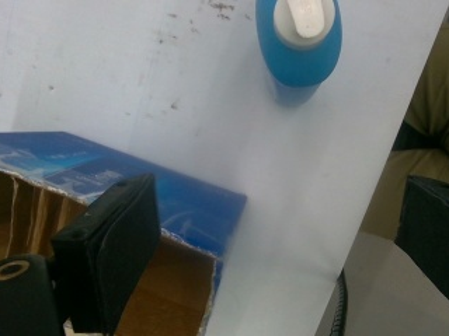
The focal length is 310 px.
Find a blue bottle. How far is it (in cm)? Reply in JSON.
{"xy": [299, 24], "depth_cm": 15.5}
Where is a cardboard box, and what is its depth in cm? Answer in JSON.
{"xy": [30, 177], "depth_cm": 21.2}
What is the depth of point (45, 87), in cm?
37.3
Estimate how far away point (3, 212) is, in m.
0.329
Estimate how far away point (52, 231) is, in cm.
27.5
